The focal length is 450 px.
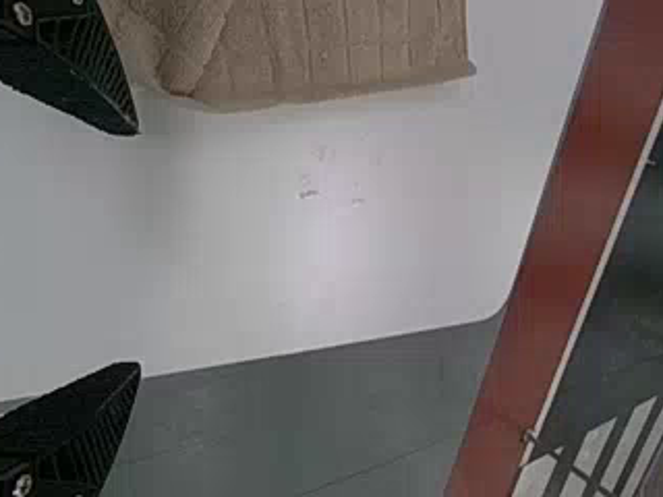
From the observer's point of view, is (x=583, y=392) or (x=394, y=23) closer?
(x=394, y=23)

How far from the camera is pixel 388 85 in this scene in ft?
1.08

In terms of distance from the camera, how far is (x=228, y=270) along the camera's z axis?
319 millimetres

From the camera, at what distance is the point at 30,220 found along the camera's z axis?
0.778 feet

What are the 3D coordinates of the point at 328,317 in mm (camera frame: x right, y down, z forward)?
(-3, 60, 392)

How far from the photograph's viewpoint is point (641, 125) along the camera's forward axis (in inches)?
94.25

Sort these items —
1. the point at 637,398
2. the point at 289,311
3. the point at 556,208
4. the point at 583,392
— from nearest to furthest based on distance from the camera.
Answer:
1. the point at 289,311
2. the point at 556,208
3. the point at 583,392
4. the point at 637,398

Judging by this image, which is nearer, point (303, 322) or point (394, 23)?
point (394, 23)

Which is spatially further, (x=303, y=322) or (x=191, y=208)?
(x=303, y=322)

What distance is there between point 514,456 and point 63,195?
334.5 cm

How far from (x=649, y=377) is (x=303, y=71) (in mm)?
5050

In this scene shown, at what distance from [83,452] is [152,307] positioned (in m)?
0.16

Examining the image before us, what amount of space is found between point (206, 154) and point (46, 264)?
0.11 metres

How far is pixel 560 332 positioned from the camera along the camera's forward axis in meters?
2.70

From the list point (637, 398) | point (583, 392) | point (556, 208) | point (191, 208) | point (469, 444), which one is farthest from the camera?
point (637, 398)

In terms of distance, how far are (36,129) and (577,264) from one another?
2751 mm

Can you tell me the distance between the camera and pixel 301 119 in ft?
1.02

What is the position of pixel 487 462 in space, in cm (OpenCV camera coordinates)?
(94.9, 130.5, 275.3)

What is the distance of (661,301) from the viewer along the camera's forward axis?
363.1 cm

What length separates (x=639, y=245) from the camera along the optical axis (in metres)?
2.96

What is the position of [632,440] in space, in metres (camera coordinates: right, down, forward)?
(3.055, 1.945, 4.626)

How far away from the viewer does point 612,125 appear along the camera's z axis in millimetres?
2209

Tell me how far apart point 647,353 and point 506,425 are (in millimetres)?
2040
